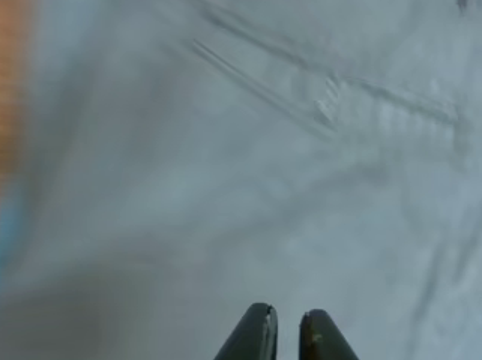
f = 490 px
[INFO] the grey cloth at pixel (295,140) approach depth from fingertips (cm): 12.9
